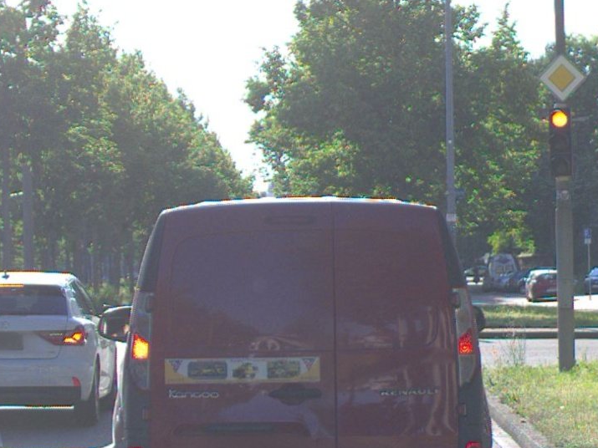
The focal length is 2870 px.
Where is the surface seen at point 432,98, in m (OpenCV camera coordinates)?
(3.60, -3.36, 76.97)

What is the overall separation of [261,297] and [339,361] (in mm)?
455

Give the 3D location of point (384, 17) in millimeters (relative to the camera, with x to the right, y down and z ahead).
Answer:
(2281, -5520, 77006)

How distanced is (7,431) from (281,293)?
13630mm

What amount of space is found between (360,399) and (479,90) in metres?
63.7

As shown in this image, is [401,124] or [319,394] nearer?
[319,394]

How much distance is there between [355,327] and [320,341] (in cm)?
17

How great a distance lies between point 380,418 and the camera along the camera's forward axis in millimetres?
12865

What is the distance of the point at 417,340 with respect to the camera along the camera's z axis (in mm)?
12908

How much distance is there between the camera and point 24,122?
79.0 m

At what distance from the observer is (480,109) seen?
252 ft

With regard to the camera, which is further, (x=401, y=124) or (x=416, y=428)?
(x=401, y=124)

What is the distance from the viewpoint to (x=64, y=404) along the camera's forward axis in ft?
85.6

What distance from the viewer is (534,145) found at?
3094 inches

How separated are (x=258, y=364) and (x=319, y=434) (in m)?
0.41

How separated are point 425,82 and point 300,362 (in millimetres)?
64784

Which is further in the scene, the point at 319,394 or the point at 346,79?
the point at 346,79

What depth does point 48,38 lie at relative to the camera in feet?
258

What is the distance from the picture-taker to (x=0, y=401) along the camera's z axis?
26.1 meters

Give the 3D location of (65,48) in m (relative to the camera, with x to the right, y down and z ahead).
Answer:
(-6.37, -4.77, 78.57)

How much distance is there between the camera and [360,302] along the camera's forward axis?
1290 centimetres
